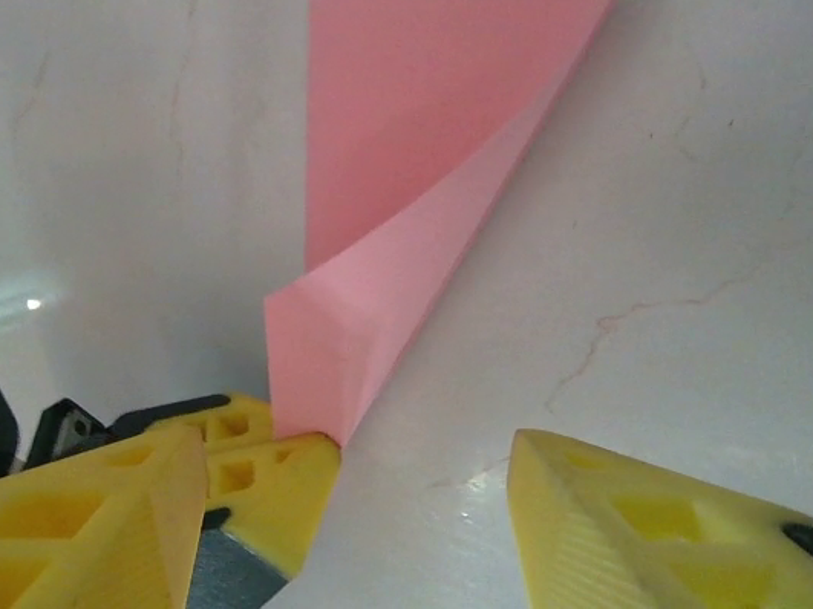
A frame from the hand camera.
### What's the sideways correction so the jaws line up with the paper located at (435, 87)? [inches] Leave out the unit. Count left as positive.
-0.8

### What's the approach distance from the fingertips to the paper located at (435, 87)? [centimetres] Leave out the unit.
8.3

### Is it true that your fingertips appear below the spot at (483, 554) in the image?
no

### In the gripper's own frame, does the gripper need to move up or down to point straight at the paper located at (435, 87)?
up

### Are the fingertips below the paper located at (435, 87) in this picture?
yes

